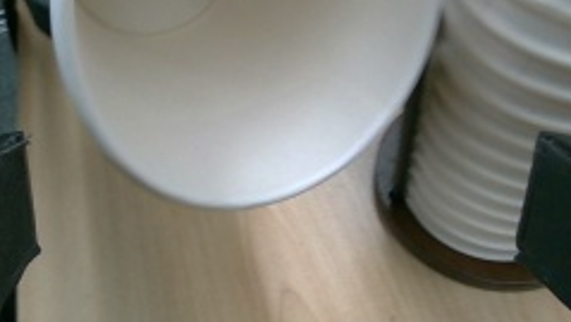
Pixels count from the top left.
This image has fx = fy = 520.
Q1. Where along the depth axis is pixel <58, 118>, counting from the camera? Answer in meters.
A1. 0.31 m

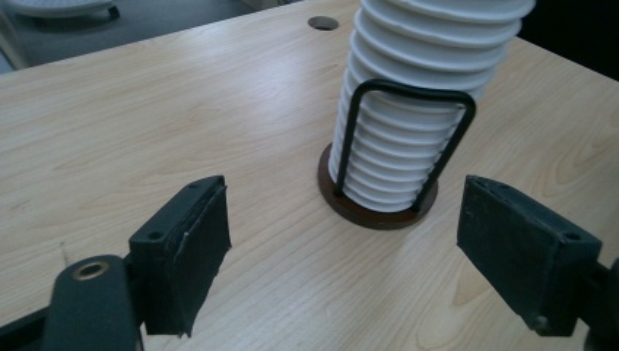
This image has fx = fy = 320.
Q2. Where along the depth axis is pixel <358, 190>, counting from the camera? Answer in meters.
A2. 0.25 m

